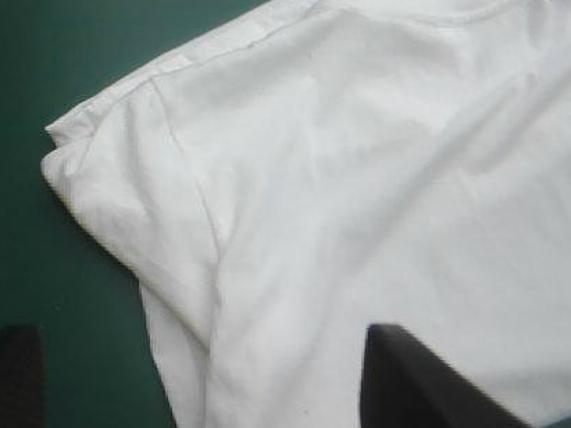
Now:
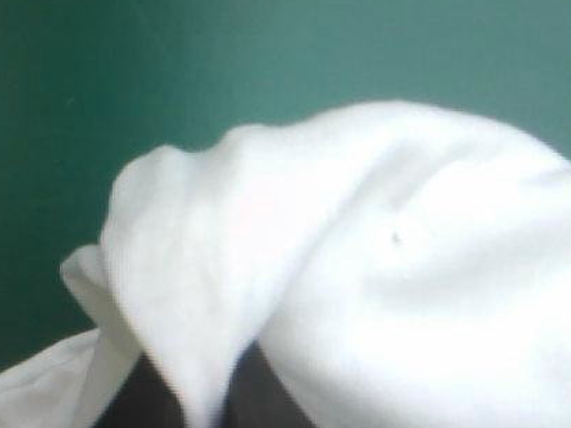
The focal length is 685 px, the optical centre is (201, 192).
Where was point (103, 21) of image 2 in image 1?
[41, 54]
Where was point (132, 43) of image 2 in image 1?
[59, 62]
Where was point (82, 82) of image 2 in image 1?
[39, 86]
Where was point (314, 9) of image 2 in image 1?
[143, 25]
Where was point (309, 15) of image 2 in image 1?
[141, 29]
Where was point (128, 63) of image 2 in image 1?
[59, 71]
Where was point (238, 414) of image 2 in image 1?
on the gripper
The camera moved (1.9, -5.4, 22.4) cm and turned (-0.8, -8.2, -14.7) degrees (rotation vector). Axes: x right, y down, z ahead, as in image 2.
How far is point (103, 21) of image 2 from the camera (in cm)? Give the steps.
In image 1: (41, 54)
Lens distortion: small
Without the rotation = (41, 54) rotated by (0.8, 8.2, 14.7) degrees = (181, 24)
Parallax in x = 181 - 103 = 78 px
Pixels from centre = 181 - 201 = -20 px
Depth = (focal length · move right - pixels from centre · move ahead) / parallax = (685 · 1.9 - (-20) · 22.4) / 78 = (1301.5 - (-448)) / 78 = 1749.5 / 78 = 22.4 cm
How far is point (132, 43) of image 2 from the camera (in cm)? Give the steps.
In image 1: (59, 62)
Lens distortion: small
Without the rotation = (59, 62) rotated by (0.8, 8.2, 14.7) degrees = (196, 35)
Parallax in x = 196 - 132 = 64 px
Pixels from centre = 196 - 201 = -5 px
Depth = (focal length · move right - pixels from centre · move ahead) / parallax = (685 · 1.9 - (-5) · 22.4) / 64 = (1301.5 - (-112)) / 64 = 1413.5 / 64 = 22.1 cm
